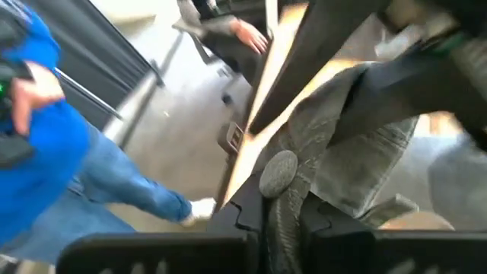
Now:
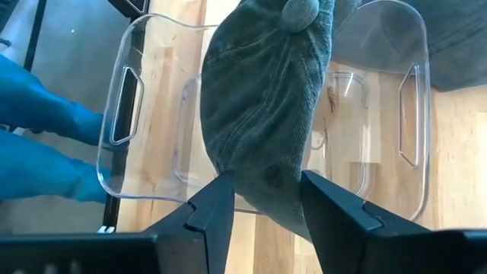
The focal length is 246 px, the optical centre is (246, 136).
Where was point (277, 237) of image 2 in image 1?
out of view
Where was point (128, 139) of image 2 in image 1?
hidden
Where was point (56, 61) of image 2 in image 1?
[149, 135]
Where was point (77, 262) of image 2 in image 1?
on the gripper
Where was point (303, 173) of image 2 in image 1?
on the gripper
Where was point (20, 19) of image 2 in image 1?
[134, 101]
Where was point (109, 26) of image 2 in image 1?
[195, 113]
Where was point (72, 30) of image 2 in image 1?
[167, 113]
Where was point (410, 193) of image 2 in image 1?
out of view
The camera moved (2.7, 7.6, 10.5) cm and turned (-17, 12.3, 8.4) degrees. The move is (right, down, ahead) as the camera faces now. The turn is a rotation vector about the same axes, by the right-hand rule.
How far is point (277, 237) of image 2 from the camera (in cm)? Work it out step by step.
Match in image 1: out of view, so can't triangulate
Depth ≈ 26.6 cm
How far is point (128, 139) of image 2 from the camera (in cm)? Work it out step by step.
Match in image 1: hidden, so can't triangulate
Depth ≈ 33.2 cm
